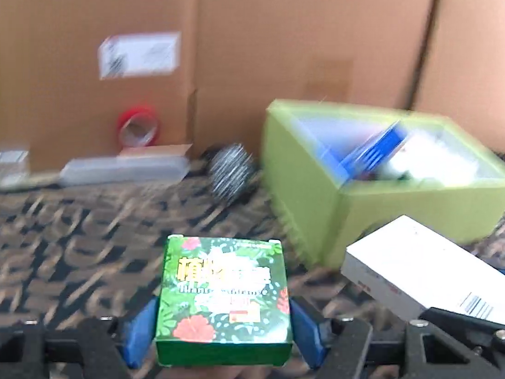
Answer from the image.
Prompt: How far apart are the patterned cloth at <59, 257> and the lime-green box at <324, 214> in real space, point to point? (in mm) Return JSON.
Response: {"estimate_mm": 220}

Prompt: How far apart are the white label at <146, 54> and the green carton at <225, 307> in real space, point to point? (in mm) Return JSON.
Response: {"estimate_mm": 294}

Prompt: Is it the patterned cloth or the white label at <146, 54> that's closer to the camera? Return JSON.
Response: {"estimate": "patterned cloth"}

Prompt: What does the green carton at <225, 307> measure across? (in mm) Return JSON.
Response: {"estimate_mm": 53}

Prompt: Give me the range from the camera to the green carton at <225, 307>. (in mm) Return JSON.
Response: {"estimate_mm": 134}

